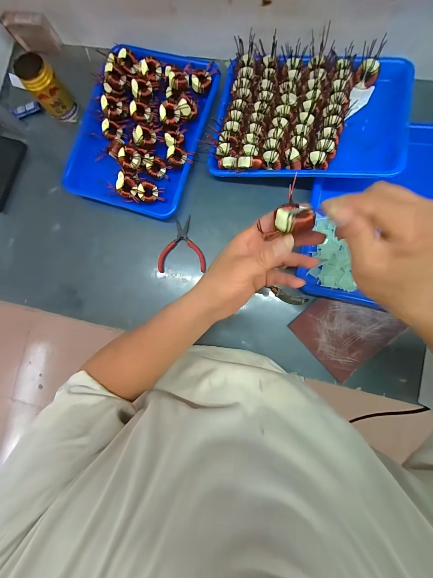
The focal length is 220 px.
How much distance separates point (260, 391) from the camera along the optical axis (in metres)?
0.34

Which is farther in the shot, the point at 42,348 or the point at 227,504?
the point at 42,348

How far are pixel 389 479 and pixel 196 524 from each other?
0.21 metres

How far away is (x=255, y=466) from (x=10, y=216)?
2.254 ft

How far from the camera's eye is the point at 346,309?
408 millimetres

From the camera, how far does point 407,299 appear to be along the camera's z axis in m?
0.20

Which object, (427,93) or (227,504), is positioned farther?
(427,93)

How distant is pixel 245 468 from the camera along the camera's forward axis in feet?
0.71

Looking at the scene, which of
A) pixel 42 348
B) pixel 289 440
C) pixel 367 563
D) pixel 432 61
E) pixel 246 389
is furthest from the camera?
pixel 42 348

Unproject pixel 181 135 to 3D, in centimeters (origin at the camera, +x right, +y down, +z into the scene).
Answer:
(-7.1, -31.2, 45.2)

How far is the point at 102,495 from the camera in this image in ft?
0.58

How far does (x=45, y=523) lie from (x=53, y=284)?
45.1cm

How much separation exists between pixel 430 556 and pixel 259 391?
0.20m

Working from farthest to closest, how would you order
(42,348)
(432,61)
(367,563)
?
(42,348) > (432,61) > (367,563)

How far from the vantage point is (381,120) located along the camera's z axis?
1.296ft

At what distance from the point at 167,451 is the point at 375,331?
1.284 feet

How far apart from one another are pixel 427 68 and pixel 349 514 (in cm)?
70.0

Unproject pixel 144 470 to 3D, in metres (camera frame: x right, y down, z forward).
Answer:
(-0.066, 0.164, 0.201)

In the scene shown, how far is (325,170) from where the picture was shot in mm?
383

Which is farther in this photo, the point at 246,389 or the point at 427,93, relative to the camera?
the point at 427,93

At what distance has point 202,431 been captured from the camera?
25.6cm

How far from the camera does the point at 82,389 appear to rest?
11.47 inches

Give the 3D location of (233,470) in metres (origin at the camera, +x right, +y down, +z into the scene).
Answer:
(0.016, 0.174, 0.213)
